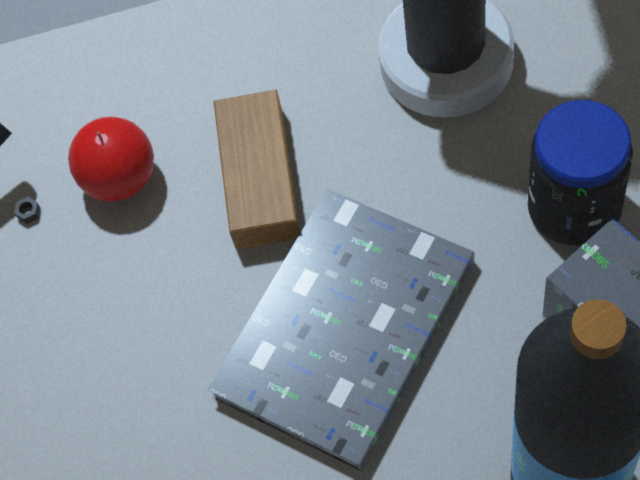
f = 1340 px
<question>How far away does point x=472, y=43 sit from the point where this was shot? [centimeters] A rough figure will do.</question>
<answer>114</answer>
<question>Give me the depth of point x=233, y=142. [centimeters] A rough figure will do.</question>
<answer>116</answer>
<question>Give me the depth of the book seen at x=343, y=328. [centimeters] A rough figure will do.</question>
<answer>108</answer>
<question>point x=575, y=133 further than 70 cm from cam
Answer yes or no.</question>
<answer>yes</answer>
